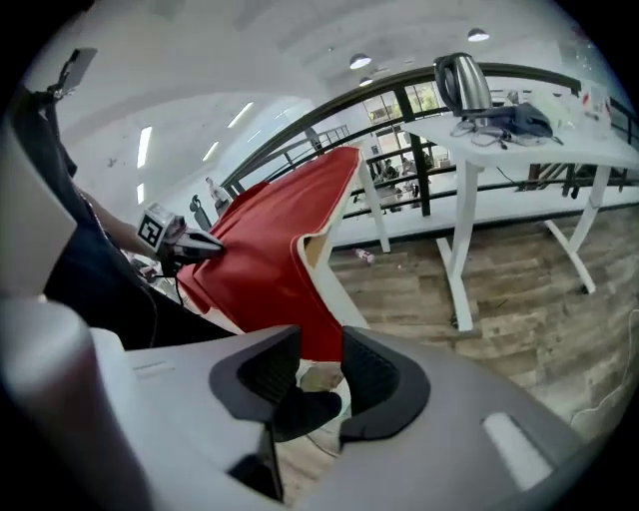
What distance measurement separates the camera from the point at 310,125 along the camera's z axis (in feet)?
2.433

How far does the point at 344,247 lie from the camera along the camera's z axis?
136.0 cm

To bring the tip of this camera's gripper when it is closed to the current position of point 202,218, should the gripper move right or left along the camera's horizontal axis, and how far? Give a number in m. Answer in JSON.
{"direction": "left", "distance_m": 1.525}

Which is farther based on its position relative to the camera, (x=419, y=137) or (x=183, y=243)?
(x=419, y=137)

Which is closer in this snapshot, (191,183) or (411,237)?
(411,237)

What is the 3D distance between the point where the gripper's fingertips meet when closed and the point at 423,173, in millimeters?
1112

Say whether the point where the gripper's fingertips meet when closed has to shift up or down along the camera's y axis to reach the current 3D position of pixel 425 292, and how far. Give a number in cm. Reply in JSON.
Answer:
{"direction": "down", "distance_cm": 17.2}

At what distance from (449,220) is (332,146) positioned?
37.25 inches

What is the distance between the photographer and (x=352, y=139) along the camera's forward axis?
0.771m

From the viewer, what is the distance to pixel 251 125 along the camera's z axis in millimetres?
4345

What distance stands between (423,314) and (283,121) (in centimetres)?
634.2

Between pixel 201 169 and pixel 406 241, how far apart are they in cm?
806.8

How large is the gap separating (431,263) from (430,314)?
335 millimetres

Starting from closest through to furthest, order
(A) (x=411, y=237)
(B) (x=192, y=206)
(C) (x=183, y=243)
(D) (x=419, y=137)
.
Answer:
(C) (x=183, y=243), (D) (x=419, y=137), (A) (x=411, y=237), (B) (x=192, y=206)

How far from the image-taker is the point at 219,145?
15.043 ft

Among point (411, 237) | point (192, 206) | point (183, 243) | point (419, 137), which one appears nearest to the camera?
point (183, 243)

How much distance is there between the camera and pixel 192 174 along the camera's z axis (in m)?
4.779

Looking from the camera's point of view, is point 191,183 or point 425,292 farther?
point 191,183

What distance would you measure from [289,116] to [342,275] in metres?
5.766

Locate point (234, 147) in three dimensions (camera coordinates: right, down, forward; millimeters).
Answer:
(-3674, -4488, 5042)

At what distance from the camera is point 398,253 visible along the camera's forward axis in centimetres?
104.7

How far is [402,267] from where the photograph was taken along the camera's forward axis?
0.952m

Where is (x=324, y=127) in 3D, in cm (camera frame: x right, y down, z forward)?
(11.3, -440.2, 434.2)

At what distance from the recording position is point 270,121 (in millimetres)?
4215

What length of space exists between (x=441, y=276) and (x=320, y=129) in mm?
5550

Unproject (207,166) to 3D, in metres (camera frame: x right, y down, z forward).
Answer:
(-5.181, -3.979, 5.300)

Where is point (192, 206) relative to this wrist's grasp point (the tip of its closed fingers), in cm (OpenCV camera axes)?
(-171.5, -69.1, 149.3)
